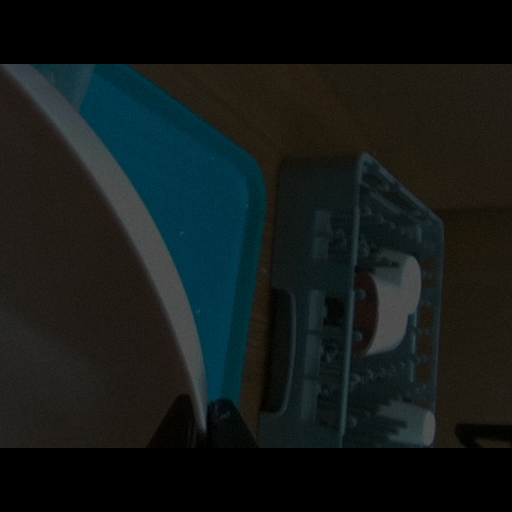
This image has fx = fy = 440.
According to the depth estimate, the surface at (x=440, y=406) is 1.10m from the camera.
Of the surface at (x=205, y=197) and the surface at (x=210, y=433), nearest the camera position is the surface at (x=210, y=433).
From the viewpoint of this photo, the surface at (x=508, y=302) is 1.08m away.
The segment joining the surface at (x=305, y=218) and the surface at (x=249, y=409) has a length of 0.24m.
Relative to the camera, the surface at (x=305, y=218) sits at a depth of 0.54m.
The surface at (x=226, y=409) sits 0.08m from the camera.
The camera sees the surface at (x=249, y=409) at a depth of 0.52m.
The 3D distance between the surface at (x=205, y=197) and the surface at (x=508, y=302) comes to 0.92m.
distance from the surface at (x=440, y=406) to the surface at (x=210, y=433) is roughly 1.16m
